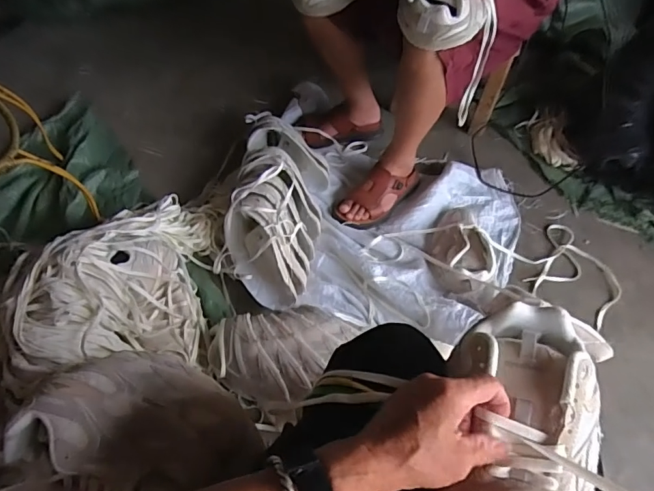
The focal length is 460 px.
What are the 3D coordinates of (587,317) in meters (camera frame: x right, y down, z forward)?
(0.616, 0.172, 1.153)

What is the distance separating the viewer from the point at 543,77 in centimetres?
162.4

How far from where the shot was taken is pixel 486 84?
1367 millimetres

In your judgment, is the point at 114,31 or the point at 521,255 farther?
the point at 114,31

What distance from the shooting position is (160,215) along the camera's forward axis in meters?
1.12

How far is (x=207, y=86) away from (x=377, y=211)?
3.026 feet

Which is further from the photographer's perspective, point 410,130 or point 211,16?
point 211,16

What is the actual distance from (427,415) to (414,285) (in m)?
0.79

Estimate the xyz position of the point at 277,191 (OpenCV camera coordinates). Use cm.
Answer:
(-12.1, -13.1, 111.9)

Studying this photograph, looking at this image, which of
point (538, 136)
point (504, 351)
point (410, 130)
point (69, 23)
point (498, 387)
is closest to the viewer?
point (498, 387)

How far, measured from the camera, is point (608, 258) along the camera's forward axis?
4.141 feet

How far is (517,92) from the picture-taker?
1.70 metres

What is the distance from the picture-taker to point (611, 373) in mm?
1047

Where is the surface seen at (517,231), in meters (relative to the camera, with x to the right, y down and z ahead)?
(0.515, -0.037, 1.305)

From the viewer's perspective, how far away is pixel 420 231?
4.086 ft

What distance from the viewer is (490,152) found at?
1.49 metres

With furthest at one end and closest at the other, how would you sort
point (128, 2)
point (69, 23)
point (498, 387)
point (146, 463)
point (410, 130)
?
point (69, 23) > point (128, 2) > point (410, 130) > point (146, 463) > point (498, 387)

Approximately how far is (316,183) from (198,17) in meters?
1.09

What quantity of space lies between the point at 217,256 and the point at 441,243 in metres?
0.57

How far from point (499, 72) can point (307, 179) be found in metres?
0.62

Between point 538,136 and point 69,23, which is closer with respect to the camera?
point 538,136

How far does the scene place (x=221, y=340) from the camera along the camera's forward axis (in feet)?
2.90

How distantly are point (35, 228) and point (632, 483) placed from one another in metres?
1.68
